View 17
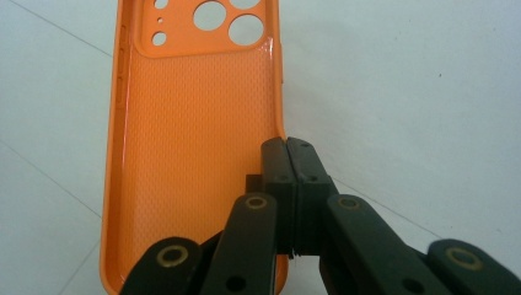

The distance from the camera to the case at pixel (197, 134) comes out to 149 millimeters.
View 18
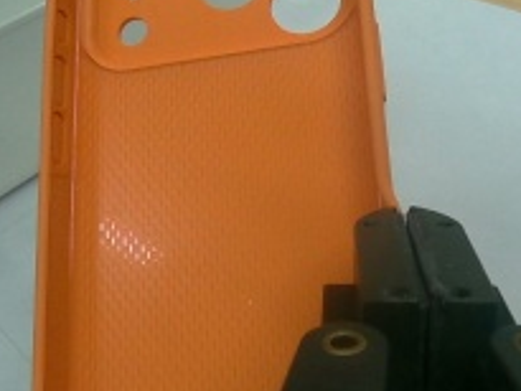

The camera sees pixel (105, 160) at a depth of 176 millimeters.
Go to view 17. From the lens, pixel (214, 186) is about 139 millimeters away.
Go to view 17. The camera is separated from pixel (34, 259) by 158 millimeters.
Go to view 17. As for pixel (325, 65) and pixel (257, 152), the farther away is pixel (325, 65).
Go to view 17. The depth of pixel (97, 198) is 166 millimeters.
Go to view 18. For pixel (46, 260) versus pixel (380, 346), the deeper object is pixel (46, 260).
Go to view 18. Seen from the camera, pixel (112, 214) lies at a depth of 170 millimeters.
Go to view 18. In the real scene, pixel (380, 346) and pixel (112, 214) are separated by 118 millimeters, point to point.
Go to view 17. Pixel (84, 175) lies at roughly 172 millimeters from the camera.
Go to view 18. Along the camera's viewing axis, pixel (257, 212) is 158 millimeters out.
